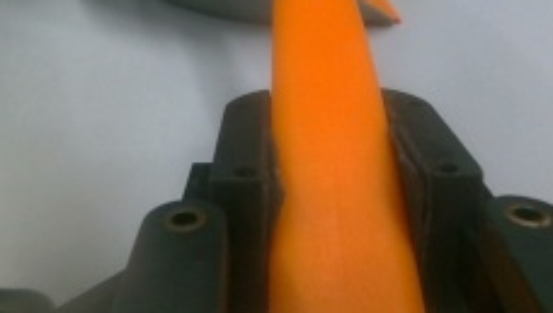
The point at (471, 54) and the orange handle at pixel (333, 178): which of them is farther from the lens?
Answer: the point at (471, 54)
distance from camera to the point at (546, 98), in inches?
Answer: 8.6 in
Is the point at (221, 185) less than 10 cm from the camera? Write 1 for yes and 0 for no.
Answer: 1
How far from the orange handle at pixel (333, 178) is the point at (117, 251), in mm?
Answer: 99 mm
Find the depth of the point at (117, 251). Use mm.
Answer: 162 mm
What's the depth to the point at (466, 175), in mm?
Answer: 75 mm
